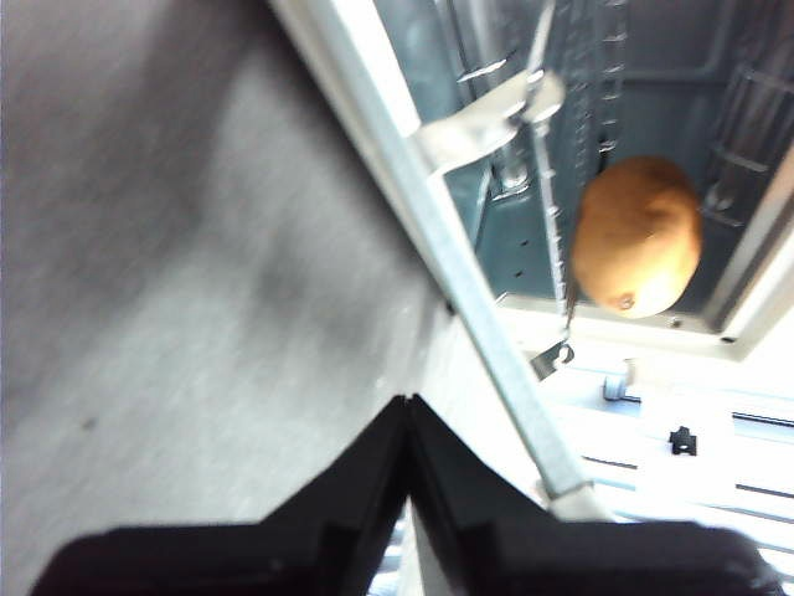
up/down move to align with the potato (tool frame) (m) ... up: 0.007
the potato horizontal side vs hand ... right
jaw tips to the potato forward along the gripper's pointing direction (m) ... 0.146
